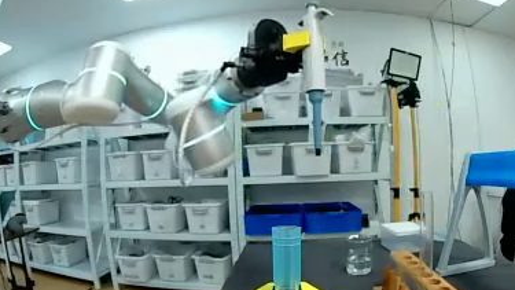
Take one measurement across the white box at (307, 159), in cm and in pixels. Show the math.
Actual size: about 26.0 cm
Edge pixels: (293, 159), (330, 159)
Size in pixels = 330 - 293 = 37 px
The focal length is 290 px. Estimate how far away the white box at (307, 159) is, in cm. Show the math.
Depth = focal length * actual size / size in pixels = 290 * 26.0 / 37 = 203.8 cm
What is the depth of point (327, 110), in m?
2.116
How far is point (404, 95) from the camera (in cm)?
217.8
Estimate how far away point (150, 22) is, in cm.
250.2
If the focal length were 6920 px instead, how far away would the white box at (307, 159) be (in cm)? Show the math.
Depth = focal length * actual size / size in pixels = 6920 * 26.0 / 37 = 4862.7 cm
